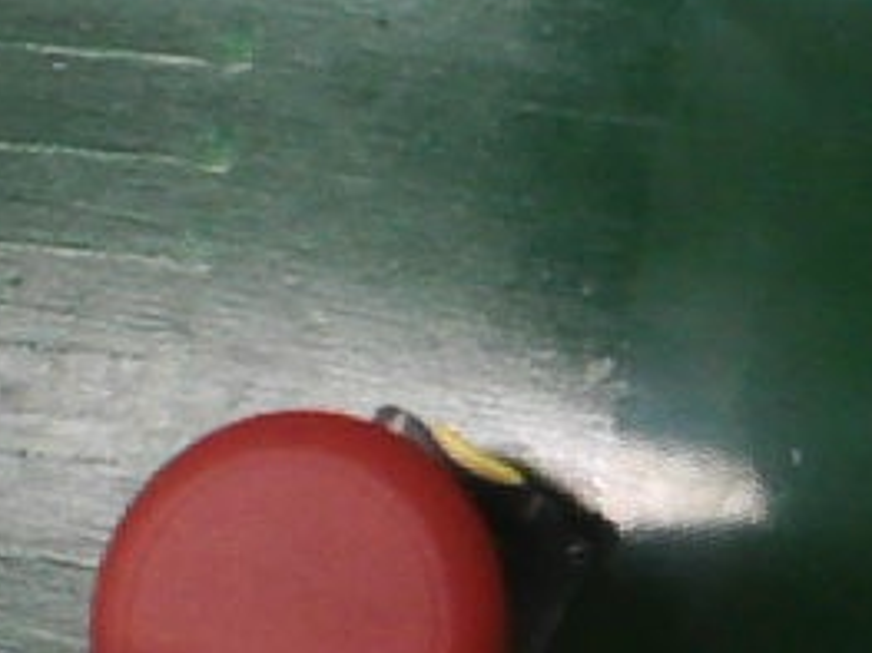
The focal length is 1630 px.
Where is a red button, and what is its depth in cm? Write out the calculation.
Pixel: (296, 588)
Opposite edges: (94, 628), (505, 628)
Size in pixels = 505 - 94 = 411 px
Actual size ≈ 3.5 cm
Depth = focal length × actual size / size in pixels = 1630 × 3.5 / 411 = 13.9 cm
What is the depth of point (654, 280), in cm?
21.8
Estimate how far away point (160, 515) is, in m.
0.138
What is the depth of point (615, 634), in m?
0.210
